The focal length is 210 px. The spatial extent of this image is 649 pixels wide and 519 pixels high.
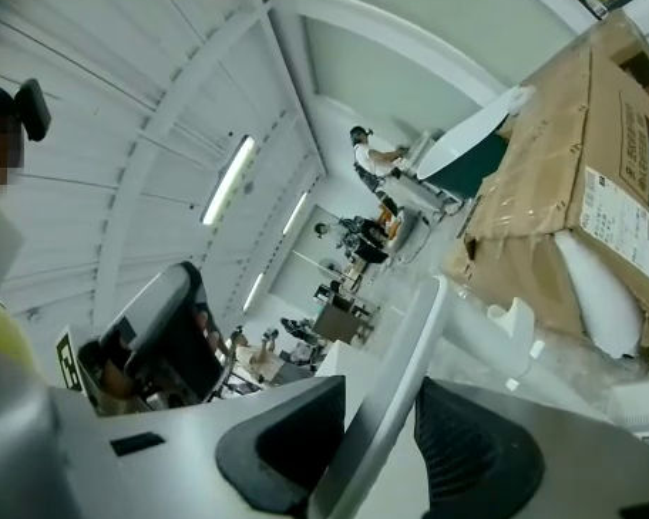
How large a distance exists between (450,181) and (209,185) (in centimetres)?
285.7

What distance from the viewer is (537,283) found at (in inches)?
10.45

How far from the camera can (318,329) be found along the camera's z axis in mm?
2742

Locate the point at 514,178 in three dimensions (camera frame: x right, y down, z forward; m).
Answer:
(0.342, -0.161, 0.289)

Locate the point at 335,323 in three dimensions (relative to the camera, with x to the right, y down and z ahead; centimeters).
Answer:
(12.2, 83.0, 272.5)

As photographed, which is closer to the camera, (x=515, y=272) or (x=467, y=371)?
(x=515, y=272)

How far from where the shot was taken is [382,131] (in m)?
2.86

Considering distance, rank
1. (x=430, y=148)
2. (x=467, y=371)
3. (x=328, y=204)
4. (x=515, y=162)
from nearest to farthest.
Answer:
(x=515, y=162), (x=467, y=371), (x=430, y=148), (x=328, y=204)

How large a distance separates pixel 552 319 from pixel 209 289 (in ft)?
15.56

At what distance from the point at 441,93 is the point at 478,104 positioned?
16.97 inches

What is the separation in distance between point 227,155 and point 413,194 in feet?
7.98

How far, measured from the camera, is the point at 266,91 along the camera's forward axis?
2.52 meters

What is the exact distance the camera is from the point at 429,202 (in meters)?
2.23

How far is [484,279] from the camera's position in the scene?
486mm

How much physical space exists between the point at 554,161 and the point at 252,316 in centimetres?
593.3

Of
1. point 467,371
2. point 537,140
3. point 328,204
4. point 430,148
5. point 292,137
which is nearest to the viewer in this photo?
point 537,140

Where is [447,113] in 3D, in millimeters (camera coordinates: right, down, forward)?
(1162, -1531, 1718)

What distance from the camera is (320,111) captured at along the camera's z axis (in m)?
3.18

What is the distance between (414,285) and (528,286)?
2.06 m

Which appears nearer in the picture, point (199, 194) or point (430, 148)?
point (430, 148)

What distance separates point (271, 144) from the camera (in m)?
3.24

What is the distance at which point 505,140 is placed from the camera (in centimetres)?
73.7

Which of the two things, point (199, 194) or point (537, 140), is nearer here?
point (537, 140)
